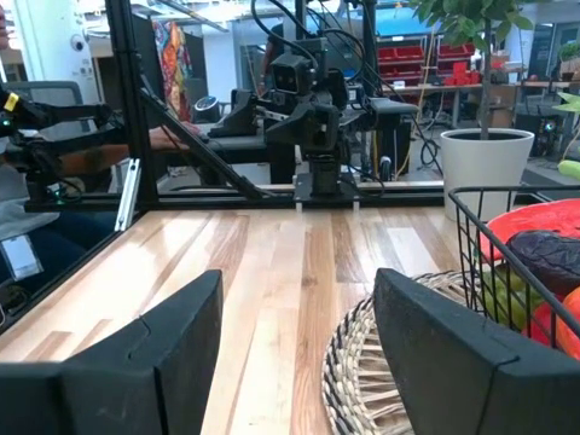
Input: Find the depth of point (563, 273).
Output: That's 285mm.
Input: Tell me the distance from the viewpoint to point (10, 106).
Output: Looks like 593mm.
Input: Tell me the distance from the viewpoint to point (145, 90).
Output: It's roughly 711mm from the lens.
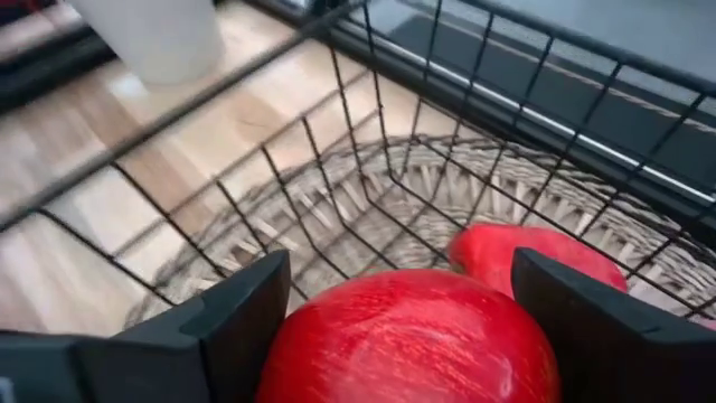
Input: Find the depth of the red apple near (413, 335).
Output: That's 69mm.
Input: Tell me the distance from the viewpoint to point (510, 348).
Output: Looks like 68mm.
Input: Tell me the distance from the viewpoint to point (246, 281).
Output: It's roughly 82mm from the lens.
